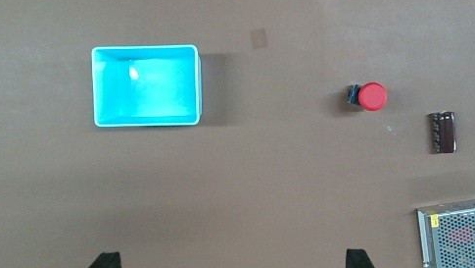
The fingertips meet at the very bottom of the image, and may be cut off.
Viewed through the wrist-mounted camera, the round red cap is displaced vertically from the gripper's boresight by 0.060 meters up.
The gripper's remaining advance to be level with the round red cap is 0.351 meters.
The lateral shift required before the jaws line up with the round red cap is 0.161 meters to the right.
